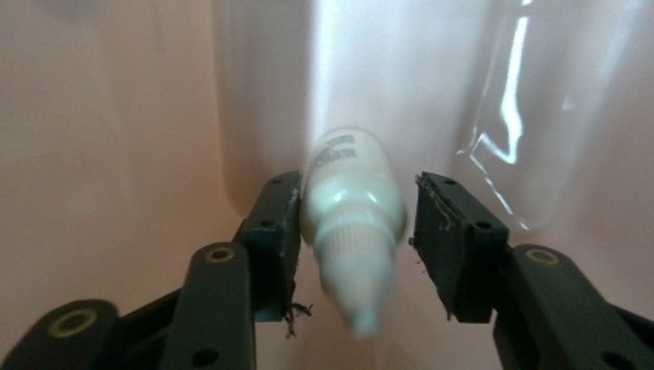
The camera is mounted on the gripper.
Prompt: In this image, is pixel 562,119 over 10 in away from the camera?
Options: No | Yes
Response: No

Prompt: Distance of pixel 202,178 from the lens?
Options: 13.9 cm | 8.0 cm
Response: 13.9 cm

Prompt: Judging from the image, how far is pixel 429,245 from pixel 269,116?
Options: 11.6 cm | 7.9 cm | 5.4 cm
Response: 7.9 cm

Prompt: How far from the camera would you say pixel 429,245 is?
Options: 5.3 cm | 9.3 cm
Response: 9.3 cm

